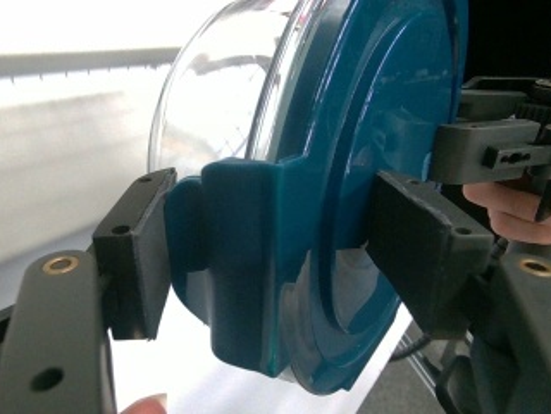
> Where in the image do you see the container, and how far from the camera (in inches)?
[367, 130], 4.0 in
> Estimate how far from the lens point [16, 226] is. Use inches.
around 10.6 in
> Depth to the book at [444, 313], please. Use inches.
I can't tell, because I don't see any book.
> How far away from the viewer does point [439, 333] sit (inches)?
around 3.4 in
